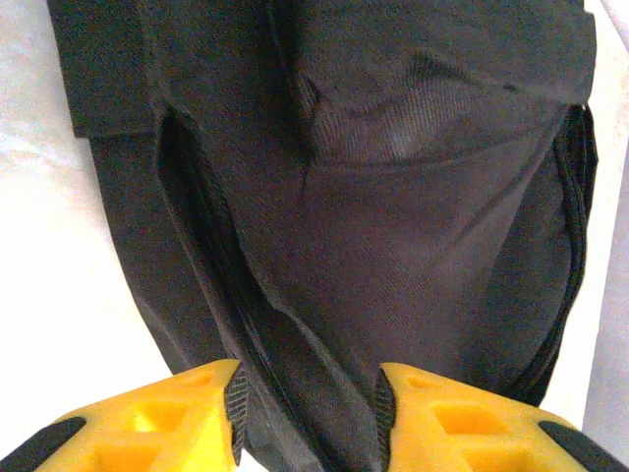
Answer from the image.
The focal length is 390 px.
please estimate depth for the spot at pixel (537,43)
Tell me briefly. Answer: The camera is separated from the spot at pixel (537,43) by 17 centimetres.
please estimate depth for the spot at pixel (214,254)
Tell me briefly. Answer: The camera is separated from the spot at pixel (214,254) by 10 centimetres.
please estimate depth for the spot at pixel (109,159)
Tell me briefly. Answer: The camera is separated from the spot at pixel (109,159) by 15 centimetres.
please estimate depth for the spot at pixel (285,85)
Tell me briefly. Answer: The camera is separated from the spot at pixel (285,85) by 10 centimetres.
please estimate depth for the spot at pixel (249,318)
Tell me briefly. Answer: The camera is separated from the spot at pixel (249,318) by 11 centimetres.
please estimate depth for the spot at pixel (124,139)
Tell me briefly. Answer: The camera is separated from the spot at pixel (124,139) by 15 centimetres.
